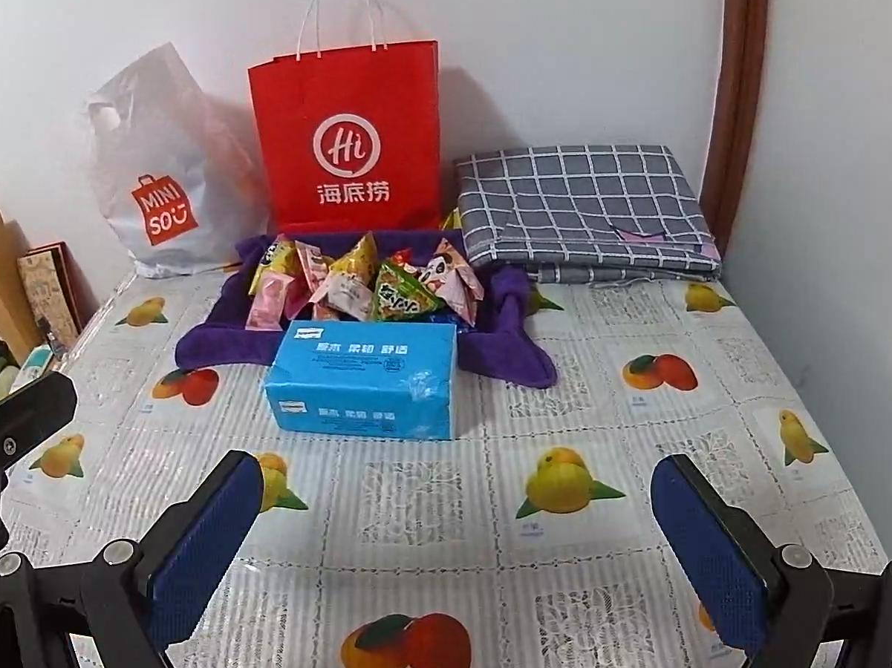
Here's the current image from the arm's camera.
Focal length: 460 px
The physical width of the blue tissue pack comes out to 3.8 inches.
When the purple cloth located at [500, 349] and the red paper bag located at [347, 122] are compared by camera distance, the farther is the red paper bag.
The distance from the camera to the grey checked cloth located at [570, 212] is 22.4 inches.
